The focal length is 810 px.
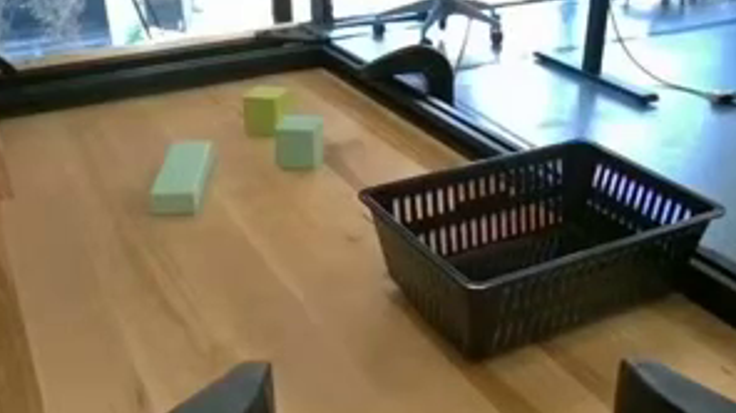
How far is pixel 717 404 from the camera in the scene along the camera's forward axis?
0.086 m

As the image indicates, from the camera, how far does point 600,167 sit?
48.4cm

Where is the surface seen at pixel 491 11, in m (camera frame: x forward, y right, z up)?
(3.783, 0.573, 0.897)

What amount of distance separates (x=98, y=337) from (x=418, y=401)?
6.67 inches

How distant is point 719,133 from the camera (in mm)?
2958

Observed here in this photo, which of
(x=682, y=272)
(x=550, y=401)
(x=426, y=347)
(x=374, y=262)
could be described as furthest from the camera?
(x=374, y=262)

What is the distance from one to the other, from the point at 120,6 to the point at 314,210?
124.50 inches

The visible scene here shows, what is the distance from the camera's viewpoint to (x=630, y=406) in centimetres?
9.7

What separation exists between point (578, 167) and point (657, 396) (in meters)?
0.416

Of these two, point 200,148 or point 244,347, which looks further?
point 200,148

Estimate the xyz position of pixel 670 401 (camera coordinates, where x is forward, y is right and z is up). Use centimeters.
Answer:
(8.7, 3.3, -2.1)

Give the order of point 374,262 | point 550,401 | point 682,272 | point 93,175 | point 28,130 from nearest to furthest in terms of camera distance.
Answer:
point 550,401 < point 682,272 < point 374,262 < point 93,175 < point 28,130

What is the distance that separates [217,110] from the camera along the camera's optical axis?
71.5cm

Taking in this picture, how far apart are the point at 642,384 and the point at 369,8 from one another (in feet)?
11.974

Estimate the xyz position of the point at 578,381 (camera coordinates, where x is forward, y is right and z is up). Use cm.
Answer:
(37.0, 9.8, -8.2)

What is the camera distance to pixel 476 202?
1.539 feet

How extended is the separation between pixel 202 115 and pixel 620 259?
1.388 feet

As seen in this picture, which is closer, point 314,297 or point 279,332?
point 279,332

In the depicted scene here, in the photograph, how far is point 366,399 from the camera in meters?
0.362

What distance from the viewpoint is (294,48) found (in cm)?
81.7

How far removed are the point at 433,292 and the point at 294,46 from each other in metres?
0.485

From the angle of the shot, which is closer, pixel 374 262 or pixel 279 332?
pixel 279 332

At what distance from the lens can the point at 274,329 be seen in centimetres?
41.2
